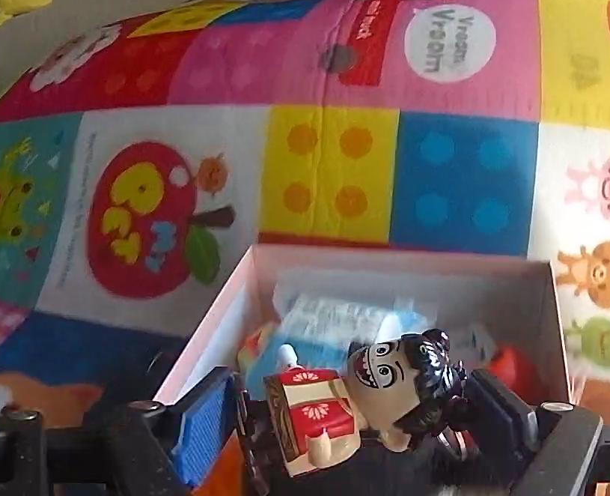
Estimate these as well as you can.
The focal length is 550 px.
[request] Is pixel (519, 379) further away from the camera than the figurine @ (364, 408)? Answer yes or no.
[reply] yes
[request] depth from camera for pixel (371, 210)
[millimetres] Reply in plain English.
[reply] The range from the camera to pixel (371, 210) is 399 mm.
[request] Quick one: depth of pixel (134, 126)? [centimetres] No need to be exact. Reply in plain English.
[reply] From where the picture was taken, pixel (134, 126) is about 47 cm away.
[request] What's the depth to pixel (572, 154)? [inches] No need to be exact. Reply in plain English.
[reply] Pixel (572, 154) has a depth from the camera of 14 in.
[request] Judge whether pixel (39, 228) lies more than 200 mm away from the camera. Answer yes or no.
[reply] yes
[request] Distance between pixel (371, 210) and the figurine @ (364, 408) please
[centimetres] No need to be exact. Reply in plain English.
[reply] The distance separating pixel (371, 210) and the figurine @ (364, 408) is roughly 29 cm.
